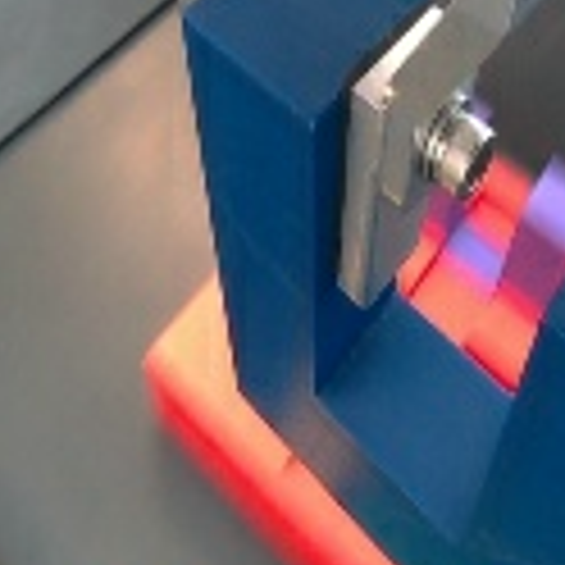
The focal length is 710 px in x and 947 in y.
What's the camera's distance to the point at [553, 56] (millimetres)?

It's 518 mm away.

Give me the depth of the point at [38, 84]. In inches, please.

Its depth is about 22.4 in.

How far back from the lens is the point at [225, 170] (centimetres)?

Approximately 13.6 cm.

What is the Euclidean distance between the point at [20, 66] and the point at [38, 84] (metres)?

approx 0.017 m

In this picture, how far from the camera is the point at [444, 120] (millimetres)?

112 mm, roughly.

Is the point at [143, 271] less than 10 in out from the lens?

no

